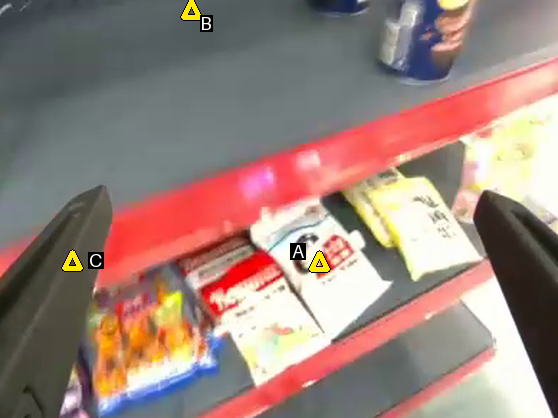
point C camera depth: 96 mm
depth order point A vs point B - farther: point A
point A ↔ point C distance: 652 mm
